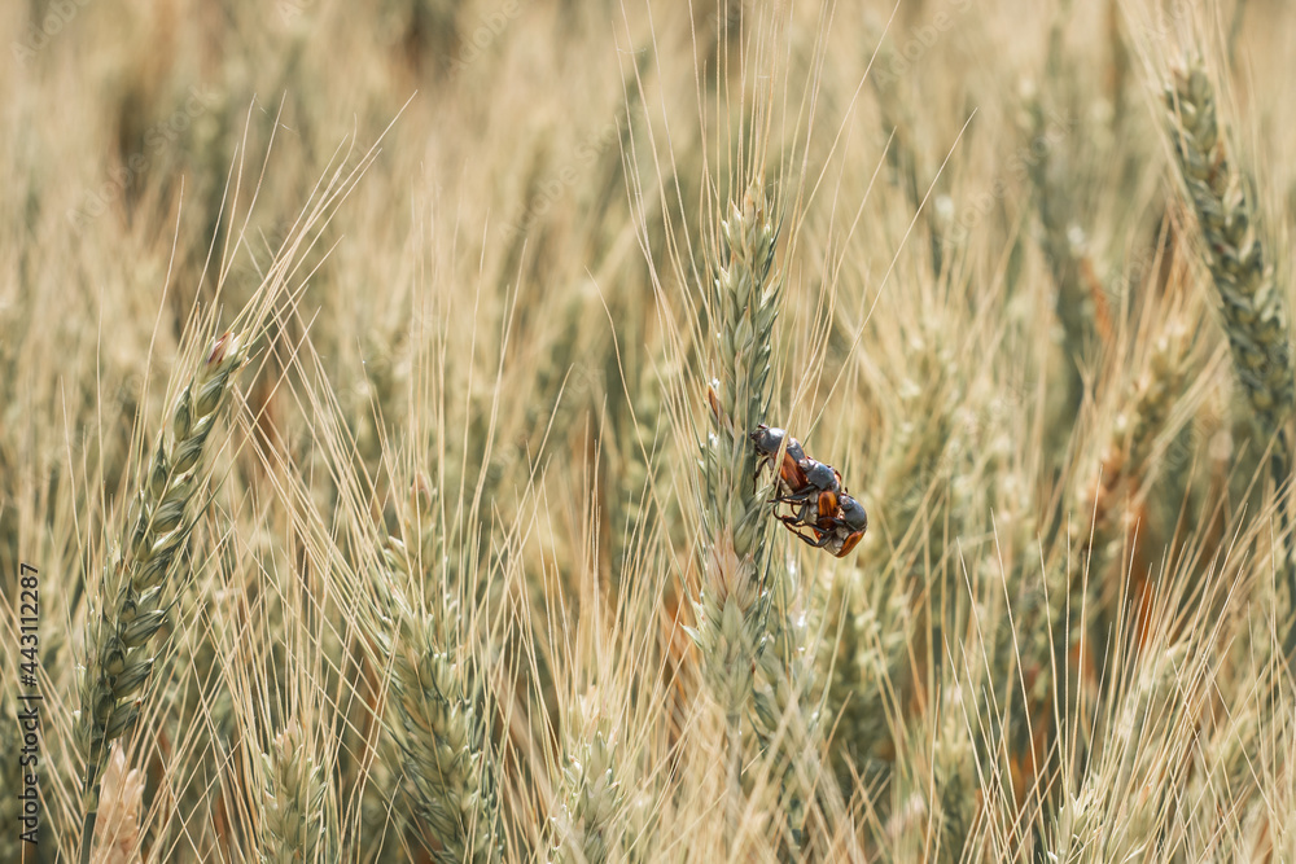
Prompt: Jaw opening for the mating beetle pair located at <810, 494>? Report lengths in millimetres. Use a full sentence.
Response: The breadth of the mating beetle pair located at <810, 494> is about 10 mm.

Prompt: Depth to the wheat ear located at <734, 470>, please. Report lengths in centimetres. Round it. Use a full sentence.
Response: In this image, the depth of the wheat ear located at <734, 470> is roughly 14 cm.

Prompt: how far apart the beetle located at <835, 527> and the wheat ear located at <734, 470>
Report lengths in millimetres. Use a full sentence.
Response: The distance separating the beetle located at <835, 527> and the wheat ear located at <734, 470> is roughly 25 mm.

